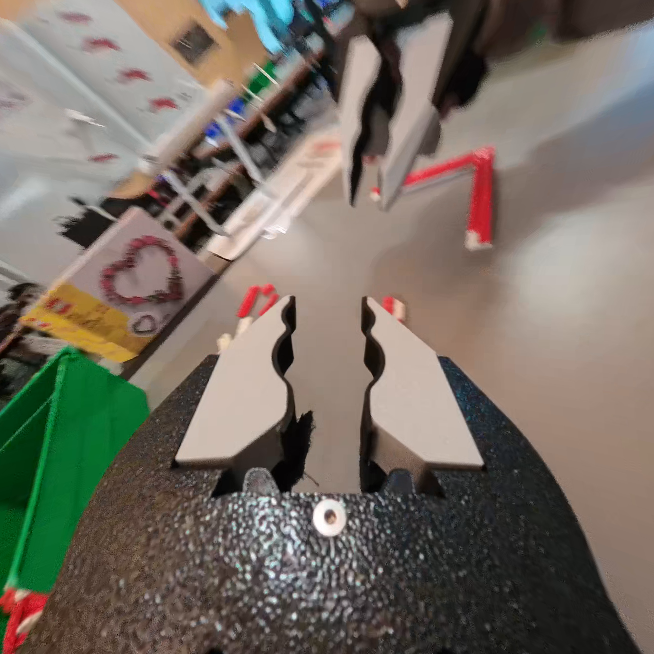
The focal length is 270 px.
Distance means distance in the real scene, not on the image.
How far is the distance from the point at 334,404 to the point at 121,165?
431mm

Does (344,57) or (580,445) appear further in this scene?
(344,57)

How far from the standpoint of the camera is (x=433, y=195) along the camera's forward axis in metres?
0.281

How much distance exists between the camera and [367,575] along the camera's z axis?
0.043 m

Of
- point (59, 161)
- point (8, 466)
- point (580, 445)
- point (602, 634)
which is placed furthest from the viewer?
point (59, 161)

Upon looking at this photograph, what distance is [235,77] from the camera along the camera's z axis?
453 mm

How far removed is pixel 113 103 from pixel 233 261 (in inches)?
9.71

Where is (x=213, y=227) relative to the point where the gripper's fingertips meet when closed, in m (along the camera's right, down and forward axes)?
(-0.212, -0.171, 0.361)

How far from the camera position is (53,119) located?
1.105 feet

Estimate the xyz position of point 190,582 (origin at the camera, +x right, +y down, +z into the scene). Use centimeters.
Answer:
(-2.1, 3.9, 4.2)

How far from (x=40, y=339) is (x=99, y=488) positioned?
441.4cm

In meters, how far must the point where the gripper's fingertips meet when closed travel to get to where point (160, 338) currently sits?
0.408

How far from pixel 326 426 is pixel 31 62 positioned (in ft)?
1.753

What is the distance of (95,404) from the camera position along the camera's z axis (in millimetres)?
265

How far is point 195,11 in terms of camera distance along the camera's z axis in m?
0.424

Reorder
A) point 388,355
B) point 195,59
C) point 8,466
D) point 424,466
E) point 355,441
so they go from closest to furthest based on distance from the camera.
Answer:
point 424,466
point 388,355
point 355,441
point 8,466
point 195,59

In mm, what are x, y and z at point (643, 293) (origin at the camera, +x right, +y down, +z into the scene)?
(166, -17, 144)

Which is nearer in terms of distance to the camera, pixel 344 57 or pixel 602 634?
pixel 602 634

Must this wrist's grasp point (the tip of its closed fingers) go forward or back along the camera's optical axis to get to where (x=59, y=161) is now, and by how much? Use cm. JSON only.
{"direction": "forward", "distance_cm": 18.9}

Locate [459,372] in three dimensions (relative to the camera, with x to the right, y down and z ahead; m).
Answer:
(0.042, 0.015, 0.088)

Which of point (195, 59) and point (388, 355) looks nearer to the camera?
point (388, 355)

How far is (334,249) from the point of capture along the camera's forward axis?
12.78 inches

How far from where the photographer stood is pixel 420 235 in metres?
0.260

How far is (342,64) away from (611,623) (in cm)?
28.2

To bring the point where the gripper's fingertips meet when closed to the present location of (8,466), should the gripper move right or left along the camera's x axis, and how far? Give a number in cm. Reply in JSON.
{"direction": "left", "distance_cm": 36.9}

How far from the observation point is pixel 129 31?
0.374 m

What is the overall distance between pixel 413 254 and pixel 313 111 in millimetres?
4917
